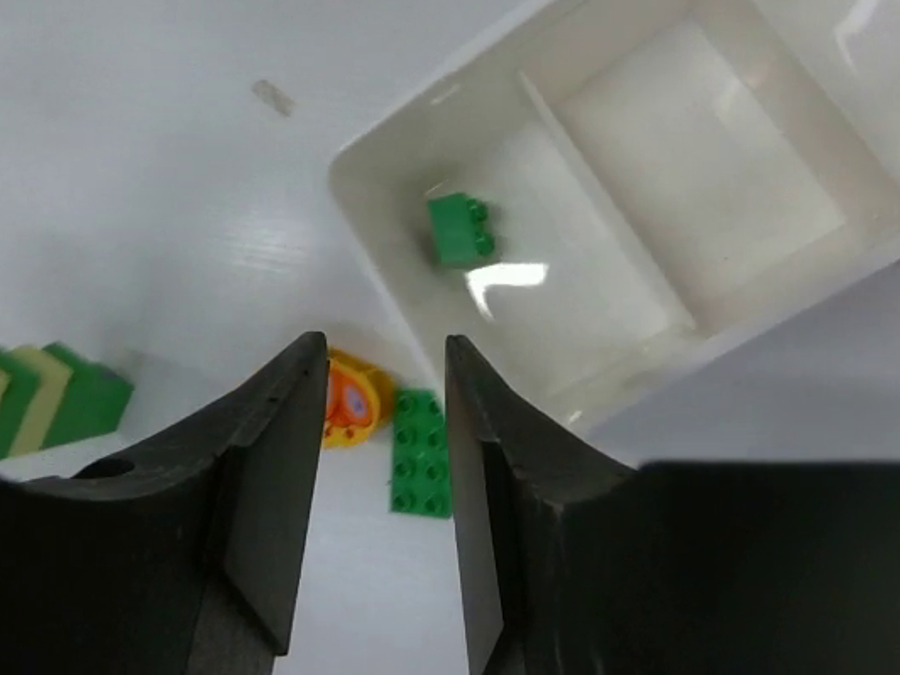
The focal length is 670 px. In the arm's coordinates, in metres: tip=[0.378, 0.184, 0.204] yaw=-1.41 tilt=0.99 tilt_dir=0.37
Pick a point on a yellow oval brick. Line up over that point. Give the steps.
Yellow oval brick: pixel (53, 374)
Going straight down, the gripper lands at: (515, 334)
Gap right in the image ≈ -0.225 m
Gap up in the image ≈ -0.022 m
Image right, in the arm's axes = (cos(yaw), sin(yaw)) = (cos(-1.41), sin(-1.41)) = (0.160, -0.987)
Image up, in the arm's axes = (-sin(yaw), cos(yaw)) = (0.987, 0.160)
Move = gap right × image right + gap up × image up = -0.225 × (0.160, -0.987) + (-0.022) × (0.987, 0.160) = (-0.058, 0.219) m
Target = tip + move = (0.378, 0.184) + (-0.058, 0.219) = (0.320, 0.403) m
Distance to move = √((-0.058)² + 0.219²) = 0.227 m
Lined up before the move (within 0.02 m)? 0.227 ≥ 0.02, so no
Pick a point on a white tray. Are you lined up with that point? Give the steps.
White tray: pixel (701, 134)
Going straight down, the gripper lands at: (515, 334)
Gap right in the image ≈ 0.088 m
Gap up in the image ≈ 0.092 m
Image right, in the arm's axes = (cos(yaw), sin(yaw)) = (cos(-1.41), sin(-1.41)) = (0.160, -0.987)
Image up, in the arm's axes = (-sin(yaw), cos(yaw)) = (0.987, 0.160)
Move = gap right × image right + gap up × image up = 0.088 × (0.160, -0.987) + 0.092 × (0.987, 0.160) = (0.105, -0.072) m
Target = tip + move = (0.378, 0.184) + (0.105, -0.072) = (0.483, 0.112) m
Distance to move = √(0.105² + (-0.072)²) = 0.127 m
Lined up (within 0.02 m)? 0.127 ≥ 0.02, so no
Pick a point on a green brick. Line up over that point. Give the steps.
Green brick: pixel (418, 447)
Going straight down, the gripper lands at: (515, 334)
Gap right in the image ≈ -0.048 m
Gap up in the image ≈ -0.057 m
Image right, in the arm's axes = (cos(yaw), sin(yaw)) = (cos(-1.41), sin(-1.41)) = (0.160, -0.987)
Image up, in the arm's axes = (-sin(yaw), cos(yaw)) = (0.987, 0.160)
Move = gap right × image right + gap up × image up = -0.048 × (0.160, -0.987) + (-0.057) × (0.987, 0.160) = (-0.064, 0.038) m
Target = tip + move = (0.378, 0.184) + (-0.064, 0.038) = (0.314, 0.222) m
Distance to move = √((-0.064)² + 0.038²) = 0.074 m
Lined up before the move (within 0.02 m)? 0.074 ≥ 0.02, so no
